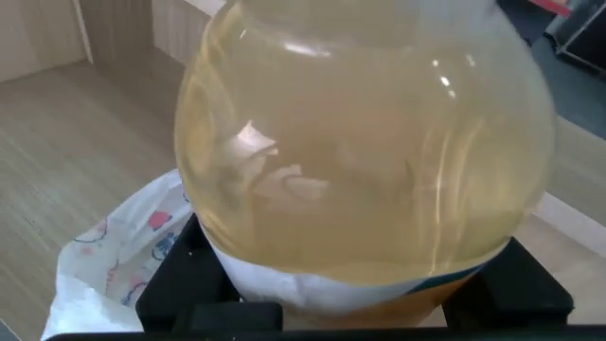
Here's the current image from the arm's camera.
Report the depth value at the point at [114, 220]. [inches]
Approximately 15.1 inches.
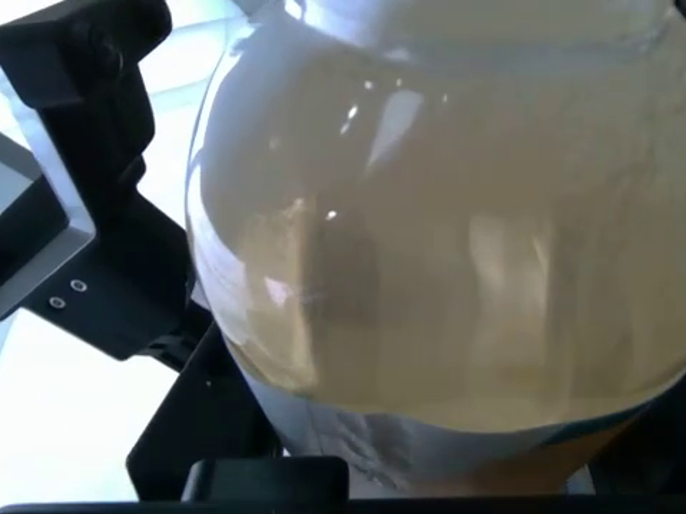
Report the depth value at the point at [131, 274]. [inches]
Approximately 10.3 inches.
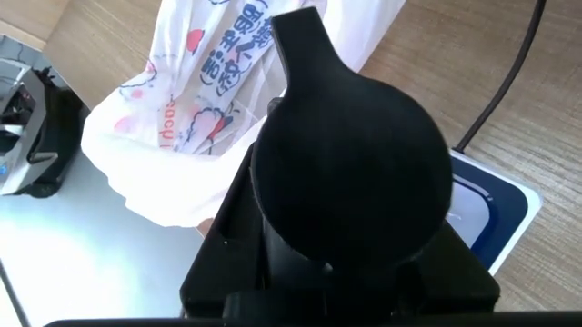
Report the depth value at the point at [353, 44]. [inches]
Approximately 9.6 inches.
